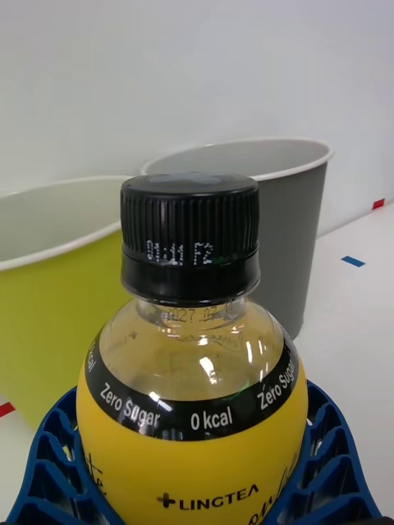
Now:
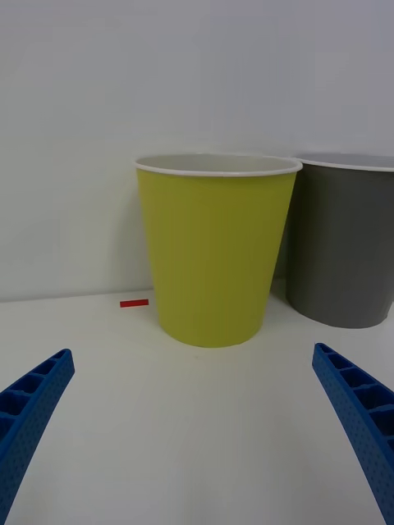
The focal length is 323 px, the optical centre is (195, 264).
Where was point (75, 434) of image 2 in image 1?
out of view
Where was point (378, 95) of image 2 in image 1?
[229, 72]
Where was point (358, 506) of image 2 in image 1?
out of view
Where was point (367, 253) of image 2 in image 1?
[265, 276]
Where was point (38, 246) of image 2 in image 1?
out of view
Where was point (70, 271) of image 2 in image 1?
out of view
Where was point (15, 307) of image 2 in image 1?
out of view
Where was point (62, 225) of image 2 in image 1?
out of view
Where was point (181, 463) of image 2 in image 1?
out of view
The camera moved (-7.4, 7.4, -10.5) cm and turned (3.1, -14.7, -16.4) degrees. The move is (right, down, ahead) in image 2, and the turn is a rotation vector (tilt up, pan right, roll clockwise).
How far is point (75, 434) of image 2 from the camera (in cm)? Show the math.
Match in image 1: out of view, so can't triangulate
Depth by eye ≈ 31.0 cm
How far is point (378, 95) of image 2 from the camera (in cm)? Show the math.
Match in image 1: (229, 72)
Lens distortion: small
Without the rotation = (229, 72) rotated by (-3.1, 14.7, 16.4) degrees = (369, 110)
Parallax in y = 110 − 95 = 15 px
Pixels from centre = 110 − 264 = -154 px
Depth = (focal length × move down − pixels from centre × move ahead) / parallax = (323 × 7.4 − (-154) × (-10.5)) / 15 = (2390.2 − 1617) / 15 = 773.2 / 15 = 51.5 cm
